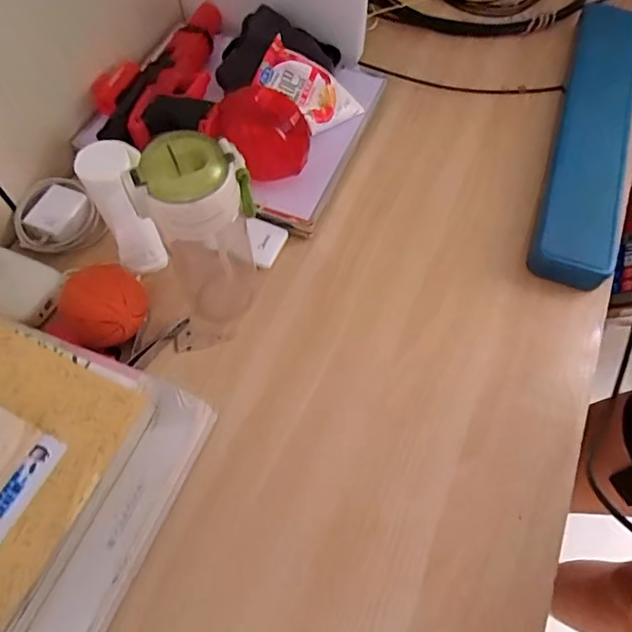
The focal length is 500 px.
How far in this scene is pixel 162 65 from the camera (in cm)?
57.3

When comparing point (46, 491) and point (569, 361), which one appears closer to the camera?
point (46, 491)

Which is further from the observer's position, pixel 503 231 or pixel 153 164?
pixel 503 231

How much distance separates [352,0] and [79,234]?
1.365 feet

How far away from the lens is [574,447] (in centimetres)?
44.6

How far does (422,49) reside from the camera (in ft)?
2.294

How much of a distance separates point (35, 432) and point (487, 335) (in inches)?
15.55

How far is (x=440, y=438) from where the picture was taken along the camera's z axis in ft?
1.494

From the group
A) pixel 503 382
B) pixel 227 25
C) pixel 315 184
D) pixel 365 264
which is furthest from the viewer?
pixel 227 25

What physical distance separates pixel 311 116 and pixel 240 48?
0.125m

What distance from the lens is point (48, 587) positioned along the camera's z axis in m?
0.347

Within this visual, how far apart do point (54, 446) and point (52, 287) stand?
0.679 ft

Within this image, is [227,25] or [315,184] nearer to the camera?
[315,184]

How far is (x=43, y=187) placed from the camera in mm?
544

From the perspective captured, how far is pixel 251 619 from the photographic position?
385mm

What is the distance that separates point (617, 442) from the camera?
1.652 feet

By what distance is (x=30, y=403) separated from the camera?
0.363m

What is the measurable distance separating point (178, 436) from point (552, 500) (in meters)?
0.318

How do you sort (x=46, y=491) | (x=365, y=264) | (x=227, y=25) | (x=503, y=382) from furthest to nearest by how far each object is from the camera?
(x=227, y=25) > (x=365, y=264) > (x=503, y=382) > (x=46, y=491)

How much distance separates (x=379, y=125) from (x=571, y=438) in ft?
1.346

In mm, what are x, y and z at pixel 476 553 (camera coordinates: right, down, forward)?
(132, 195, 412)

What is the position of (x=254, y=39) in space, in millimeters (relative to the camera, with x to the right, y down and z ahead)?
(-70, -318, 578)

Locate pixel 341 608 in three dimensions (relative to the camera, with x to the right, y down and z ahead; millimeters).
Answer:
(20, 229, 393)
